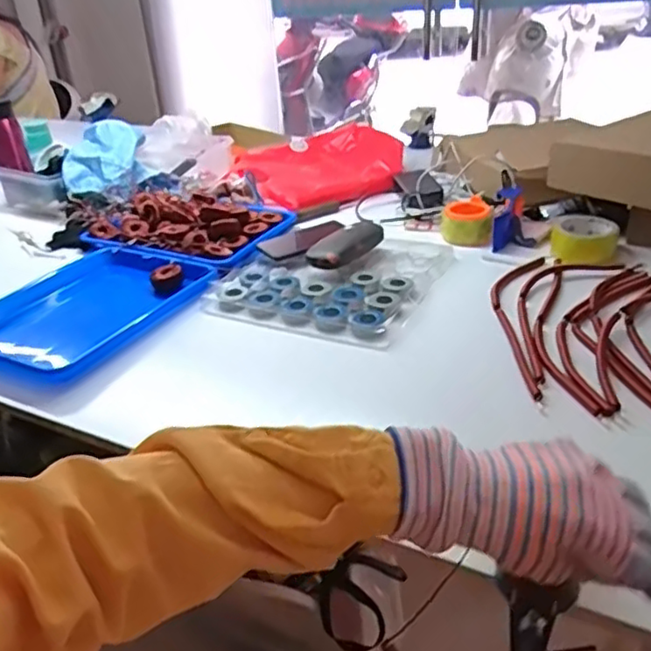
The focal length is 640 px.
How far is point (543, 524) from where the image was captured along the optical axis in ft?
1.029

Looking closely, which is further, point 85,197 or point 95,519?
point 85,197

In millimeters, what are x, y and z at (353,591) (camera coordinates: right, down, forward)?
(44, 415, 997)

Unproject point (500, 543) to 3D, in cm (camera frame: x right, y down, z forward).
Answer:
(9.0, 11.1, 32.7)

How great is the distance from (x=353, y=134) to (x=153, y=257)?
657mm

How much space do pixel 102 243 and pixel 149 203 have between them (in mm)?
107

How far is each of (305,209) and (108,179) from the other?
0.395 metres

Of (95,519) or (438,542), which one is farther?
(438,542)

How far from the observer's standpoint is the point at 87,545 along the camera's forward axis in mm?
291

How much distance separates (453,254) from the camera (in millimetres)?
1020

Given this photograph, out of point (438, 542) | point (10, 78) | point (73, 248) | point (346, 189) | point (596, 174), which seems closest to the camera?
point (438, 542)

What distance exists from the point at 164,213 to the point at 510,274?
1.921 feet

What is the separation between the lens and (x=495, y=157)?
1.136 meters

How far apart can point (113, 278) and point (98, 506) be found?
2.610 ft

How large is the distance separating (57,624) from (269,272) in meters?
0.758

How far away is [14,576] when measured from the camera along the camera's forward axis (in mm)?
264

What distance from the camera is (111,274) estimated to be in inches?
40.97

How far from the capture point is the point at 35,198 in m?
1.314

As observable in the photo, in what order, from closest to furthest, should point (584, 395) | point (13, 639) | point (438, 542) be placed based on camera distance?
point (13, 639)
point (438, 542)
point (584, 395)

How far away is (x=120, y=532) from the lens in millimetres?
295

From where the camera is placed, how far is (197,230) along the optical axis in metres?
1.053

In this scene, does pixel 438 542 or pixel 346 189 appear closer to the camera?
pixel 438 542

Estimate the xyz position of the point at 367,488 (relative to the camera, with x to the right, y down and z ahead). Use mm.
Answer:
(21, 82, 323)
